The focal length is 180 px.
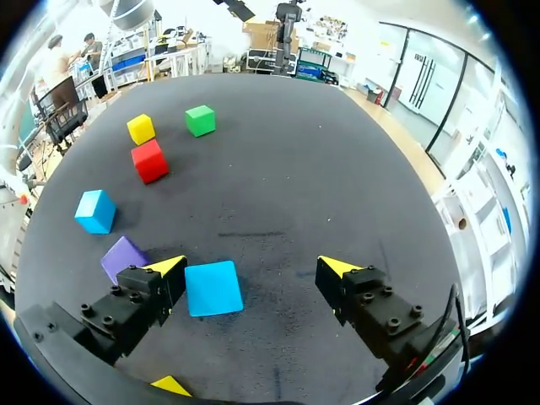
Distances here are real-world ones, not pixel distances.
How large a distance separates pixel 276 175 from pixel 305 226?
0.206 feet

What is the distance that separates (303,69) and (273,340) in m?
4.226

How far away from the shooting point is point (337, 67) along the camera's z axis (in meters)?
3.228

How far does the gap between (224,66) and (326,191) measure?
3.853 metres

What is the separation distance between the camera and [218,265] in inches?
3.76

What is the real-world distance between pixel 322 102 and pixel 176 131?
31.1 centimetres

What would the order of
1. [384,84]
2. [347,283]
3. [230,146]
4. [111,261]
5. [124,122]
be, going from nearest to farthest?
[347,283]
[111,261]
[230,146]
[124,122]
[384,84]

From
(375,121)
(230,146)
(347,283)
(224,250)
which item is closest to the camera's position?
(347,283)

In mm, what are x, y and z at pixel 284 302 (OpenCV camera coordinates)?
(19, 75, 110)

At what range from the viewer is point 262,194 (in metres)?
0.168

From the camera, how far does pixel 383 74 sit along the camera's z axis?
2.772 meters

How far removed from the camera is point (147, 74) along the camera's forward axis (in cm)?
270.1

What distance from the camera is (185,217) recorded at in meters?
0.145

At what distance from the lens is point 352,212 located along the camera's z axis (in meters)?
0.164

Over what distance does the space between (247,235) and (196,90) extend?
35.4 cm

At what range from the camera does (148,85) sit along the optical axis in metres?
0.378

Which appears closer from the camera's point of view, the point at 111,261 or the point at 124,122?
the point at 111,261

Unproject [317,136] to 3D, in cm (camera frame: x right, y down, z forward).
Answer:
(8.8, -9.0, 24.4)

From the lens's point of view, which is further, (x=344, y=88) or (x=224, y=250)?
(x=344, y=88)

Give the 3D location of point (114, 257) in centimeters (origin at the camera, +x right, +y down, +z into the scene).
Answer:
(-9.6, 4.1, 8.5)

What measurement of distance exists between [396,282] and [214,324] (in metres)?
0.162

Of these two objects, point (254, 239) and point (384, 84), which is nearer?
point (254, 239)

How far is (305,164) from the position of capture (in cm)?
20.1
